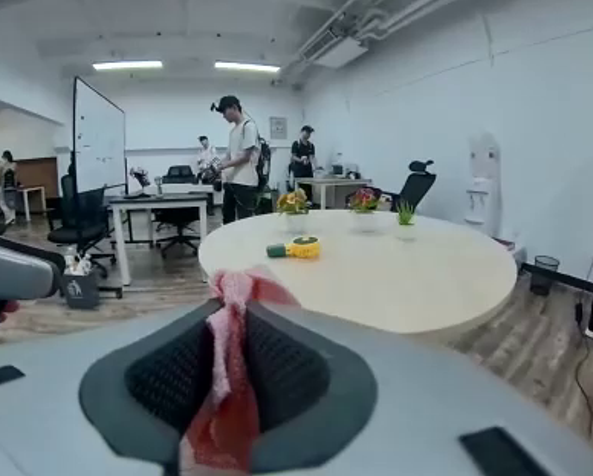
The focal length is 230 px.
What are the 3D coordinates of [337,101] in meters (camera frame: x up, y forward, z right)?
(2.801, 4.451, 0.989)

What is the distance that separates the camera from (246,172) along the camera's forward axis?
2.171m

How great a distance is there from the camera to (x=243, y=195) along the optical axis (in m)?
2.250

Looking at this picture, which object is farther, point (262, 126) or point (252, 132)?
point (262, 126)

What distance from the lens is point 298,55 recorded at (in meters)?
3.689

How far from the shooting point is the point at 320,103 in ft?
16.298

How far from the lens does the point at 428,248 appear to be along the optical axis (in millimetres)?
709

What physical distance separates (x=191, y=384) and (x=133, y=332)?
0.119 feet

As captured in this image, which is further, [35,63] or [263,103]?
[263,103]

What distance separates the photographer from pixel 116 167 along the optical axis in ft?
6.628

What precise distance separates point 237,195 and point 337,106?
357.0 cm

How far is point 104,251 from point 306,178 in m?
3.903

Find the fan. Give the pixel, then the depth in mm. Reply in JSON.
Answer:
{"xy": [298, 247], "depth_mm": 639}

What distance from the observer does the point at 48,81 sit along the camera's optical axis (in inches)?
87.09

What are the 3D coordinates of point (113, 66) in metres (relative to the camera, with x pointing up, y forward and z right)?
(2.999, 2.502, -3.141)

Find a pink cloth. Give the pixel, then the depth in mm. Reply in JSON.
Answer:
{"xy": [228, 380], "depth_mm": 105}

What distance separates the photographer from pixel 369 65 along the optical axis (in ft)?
11.457

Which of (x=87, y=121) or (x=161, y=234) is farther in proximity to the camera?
(x=161, y=234)

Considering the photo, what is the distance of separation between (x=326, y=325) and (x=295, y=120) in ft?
20.815
